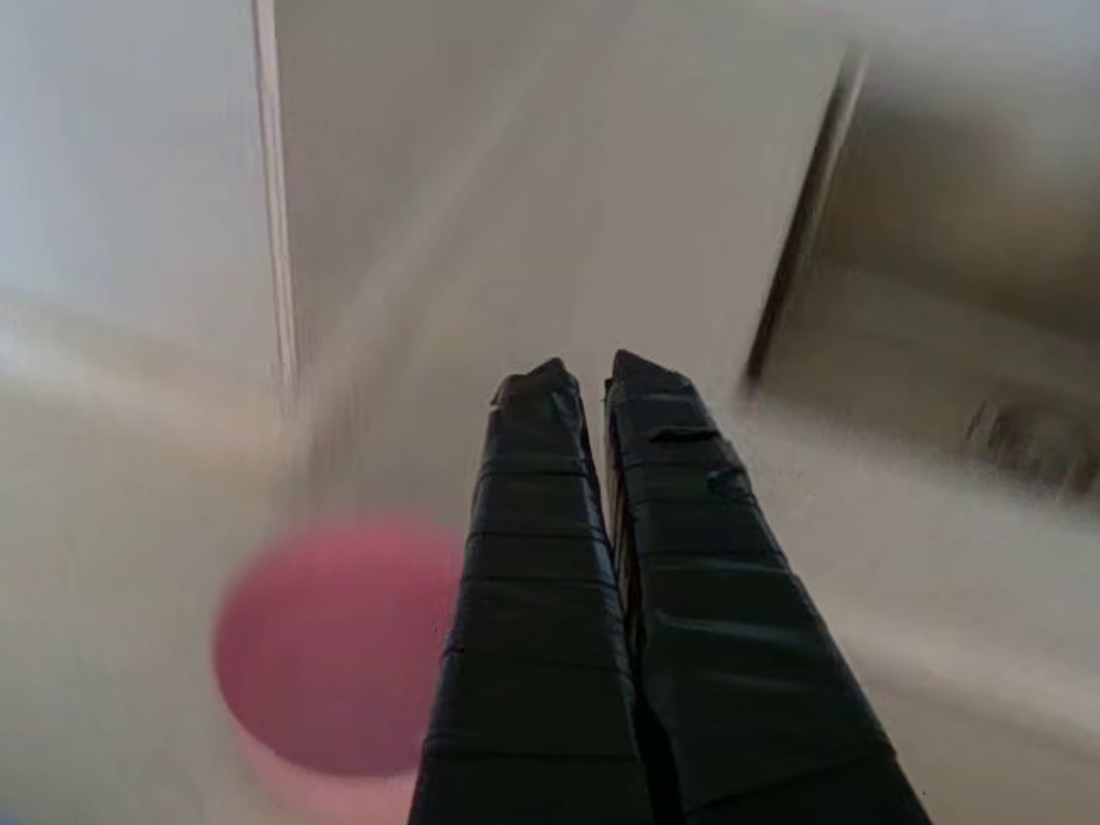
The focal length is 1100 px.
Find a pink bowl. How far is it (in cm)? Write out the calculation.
Location: (336, 613)
Opposite edges: (293, 803), (356, 520)
Span in the image = sqrt((356 - 293)^2 + (803 - 520)^2) = 290 px
Physical span ≈ 11.3 cm
Depth = focal length * physical span / span in the image = 1100 * 11.3 / 290 = 42.9 cm
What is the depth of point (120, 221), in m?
0.47
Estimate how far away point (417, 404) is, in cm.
58.2
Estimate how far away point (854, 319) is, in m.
0.97
